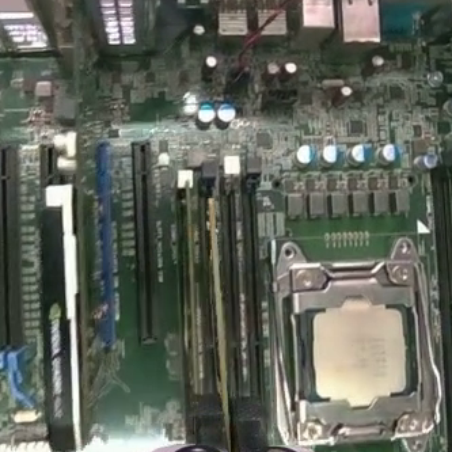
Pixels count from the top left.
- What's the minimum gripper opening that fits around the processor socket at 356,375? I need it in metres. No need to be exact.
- Somewhere near 0.08 metres.
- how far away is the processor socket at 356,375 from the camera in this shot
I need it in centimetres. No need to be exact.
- 25 centimetres or so.
